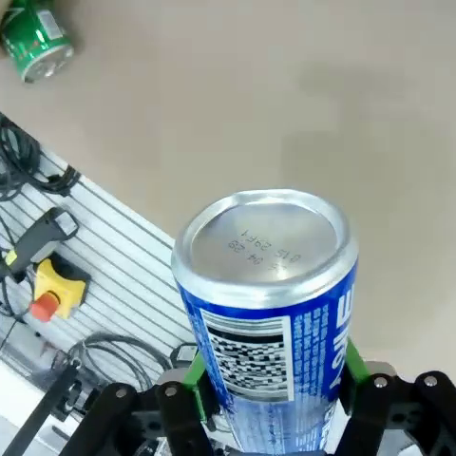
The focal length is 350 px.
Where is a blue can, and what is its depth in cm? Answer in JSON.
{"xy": [268, 304], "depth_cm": 7.4}
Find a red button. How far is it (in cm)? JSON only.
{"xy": [44, 310], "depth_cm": 41.2}
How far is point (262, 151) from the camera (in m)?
0.201
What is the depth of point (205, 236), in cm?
9.0
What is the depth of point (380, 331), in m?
0.262
